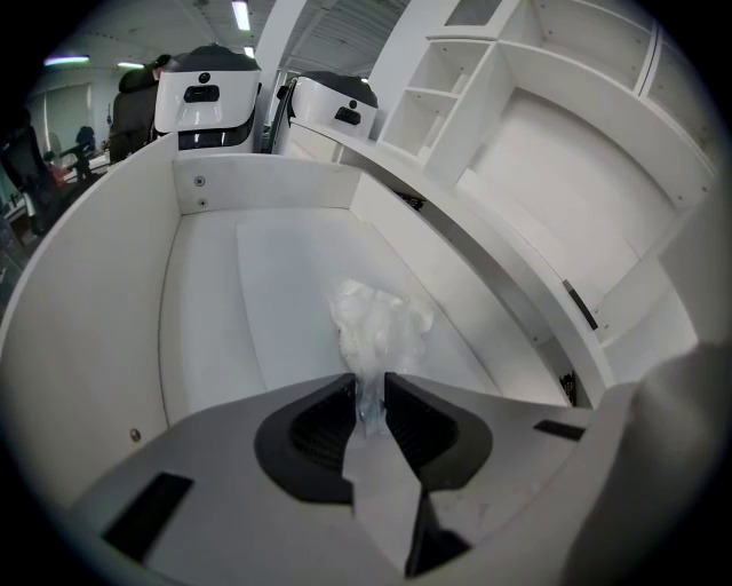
Q1. Tell me if pixel column 399, row 205 is nearer to the camera than 500 millimetres.
A1. yes

Q2. Going by depth from the camera, is pixel column 315, row 256 the nearer one relative to pixel column 318, row 133?
A2. yes

Q3. I need the actual distance from pixel column 259, row 400 to pixel column 315, row 256, not the on-screen one. [mm] Reply in plain English.
A3. The real-world distance between pixel column 259, row 400 and pixel column 315, row 256 is approximately 153 millimetres.

